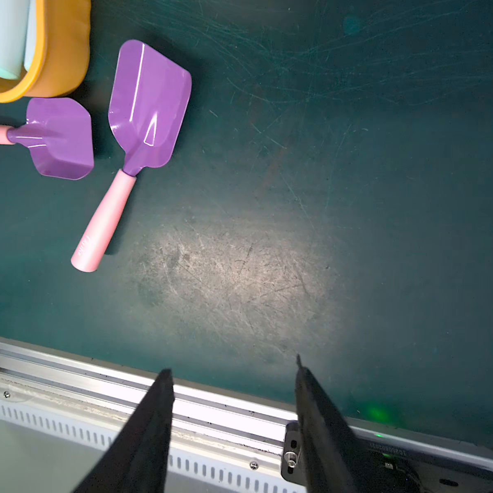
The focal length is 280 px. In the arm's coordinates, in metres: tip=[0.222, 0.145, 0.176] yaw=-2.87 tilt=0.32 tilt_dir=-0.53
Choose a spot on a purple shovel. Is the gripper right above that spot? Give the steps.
Purple shovel: pixel (150, 96)
Going straight down, the gripper lands at: (271, 246)
Offset right in the image ~ -0.106 m
Offset up in the image ~ 0.121 m
Image right, in the arm's axes = (cos(yaw), sin(yaw)) = (cos(-2.87), sin(-2.87)) = (-0.963, -0.268)
Image up, in the arm's axes = (-sin(yaw), cos(yaw)) = (0.268, -0.963)
Move = offset right * image right + offset up * image up = -0.106 * (-0.963, -0.268) + 0.121 * (0.268, -0.963) = (0.135, -0.088) m
Goal = tip + move = (0.222, 0.145) + (0.135, -0.088) = (0.357, 0.057) m
Distance to move = sqrt(0.135**2 + (-0.088)**2) = 0.161 m
Lined up (within 0.02 m)? 0.161 >= 0.02, so no
